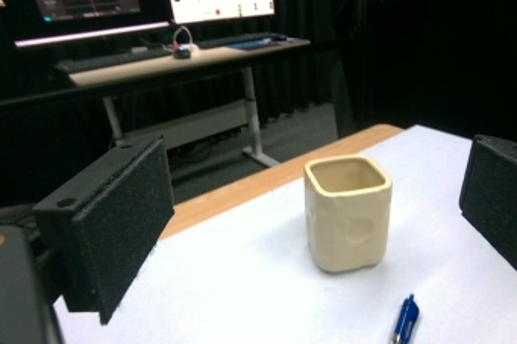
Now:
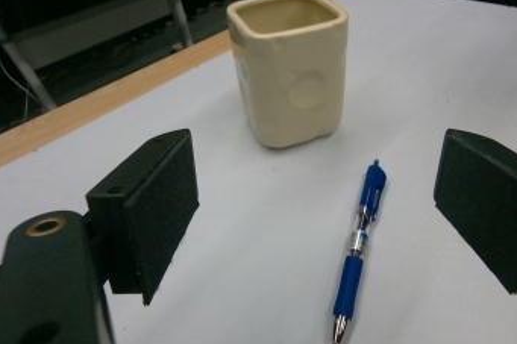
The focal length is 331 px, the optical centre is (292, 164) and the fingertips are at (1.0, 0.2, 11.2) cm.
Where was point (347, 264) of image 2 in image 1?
out of view
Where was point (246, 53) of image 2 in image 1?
[315, 201]
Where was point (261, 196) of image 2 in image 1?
[314, 312]
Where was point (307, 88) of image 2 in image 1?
[358, 230]
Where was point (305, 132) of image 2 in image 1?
[354, 262]
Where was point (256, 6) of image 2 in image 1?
[326, 164]
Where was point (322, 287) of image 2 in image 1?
out of view
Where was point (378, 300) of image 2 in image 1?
out of view
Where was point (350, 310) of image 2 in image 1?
out of view
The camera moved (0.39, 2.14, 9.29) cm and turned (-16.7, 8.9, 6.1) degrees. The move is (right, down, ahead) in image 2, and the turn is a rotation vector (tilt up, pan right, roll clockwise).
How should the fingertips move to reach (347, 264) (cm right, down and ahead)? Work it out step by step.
Same point in image 1: out of view, so can't triangulate
Depth ≈ 20.7 cm
Right of the camera = (x - centre x) * depth / focal length = (347 - 292) * 20.7 / 331 = 3.4 cm
Down from the camera = (y - centre y) * depth / focal length = (264 - 164) * 20.7 / 331 = 6.3 cm
Offset = (right, down, depth) - fingertips = (3.4, 6.3, 20.7) - (1.0, 0.2, 11.2) = (2.4, 6.1, 9.5) cm
Would closing now pinch that exact spot? no
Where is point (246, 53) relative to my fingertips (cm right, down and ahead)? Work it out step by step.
Same point in image 1: (315, 201)
Lens distortion: small
Corrected for the turn = (315, 201) rotated by (16.7, -8.9, -6.1) degrees = (262, 104)
Disparity in y = 104 - 53 = 51 px
Pixels from centre = 104 - 164 = -60 px
Depth = (focal length * move down - pixels from centre * move ahead) / disparity = (331 * 2.14 - (-60) * 9.29) / 51 = (708.34 - (-557.4)) / 51 = 1265.74 / 51 = 24.8 cm
Right of the camera = (x - centre x) * depth / focal length = (246 - 292) * 24.8 / 331 = -3.4 cm
Down from the camera = (y - centre y) * depth / focal length = (53 - 164) * 24.8 / 331 = -8.3 cm
Offset = (right, down, depth) - fingertips = (-3.4, -8.3, 24.8) - (1.0, 0.2, 11.2) = (-4.4, -8.5, 13.6) cm
Would closing now pinch that exact spot? no
